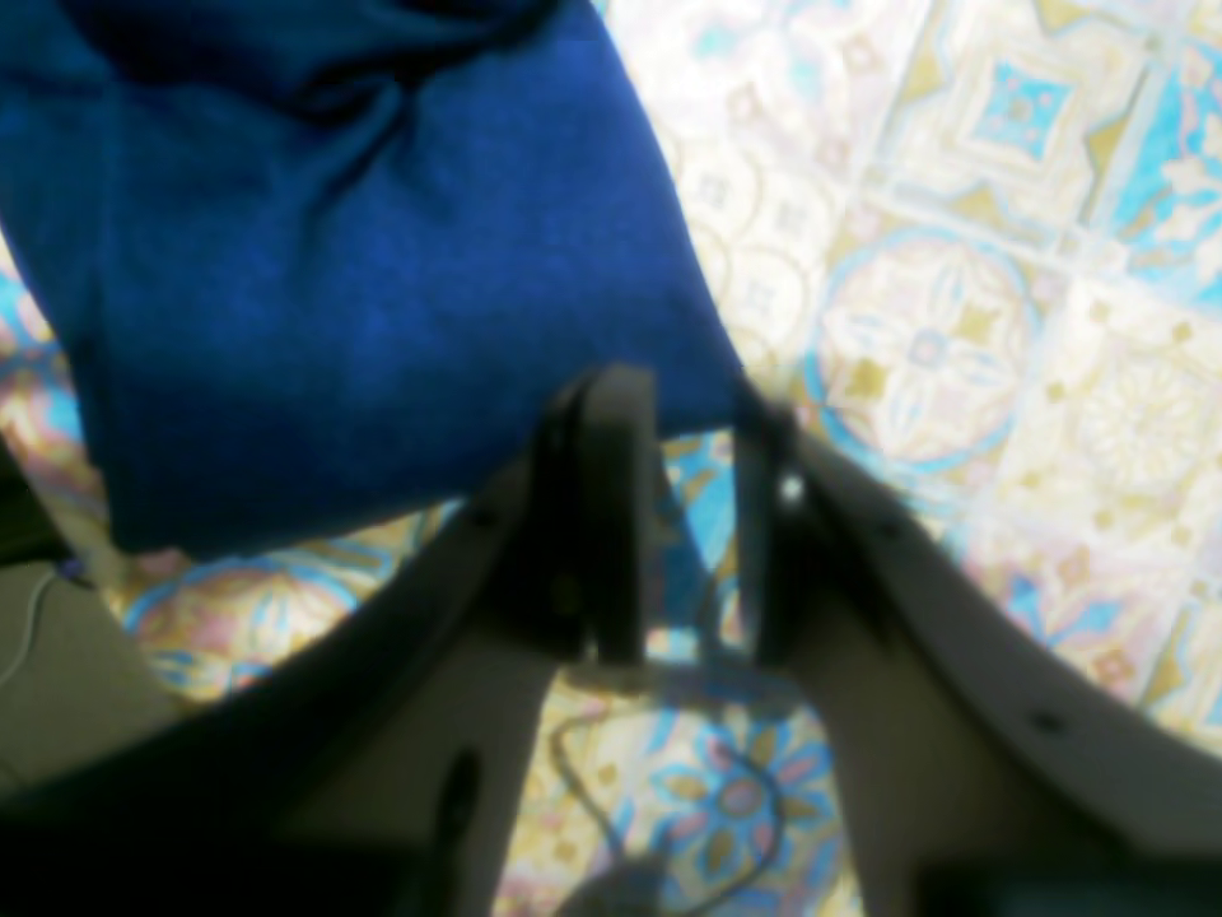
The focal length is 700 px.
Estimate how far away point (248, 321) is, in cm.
18.4
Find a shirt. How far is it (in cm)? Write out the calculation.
Position in the image: (349, 280)
Edges: (34, 296), (649, 127)
Apparent span = sqrt((649 - 34)**2 + (296 - 127)**2) = 638 px
True span ~ 17.4 cm
Distance = focal length * true span / apparent span = 700 * 17.4 / 638 = 19.1 cm
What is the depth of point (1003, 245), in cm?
24.5
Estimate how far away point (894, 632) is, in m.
0.068
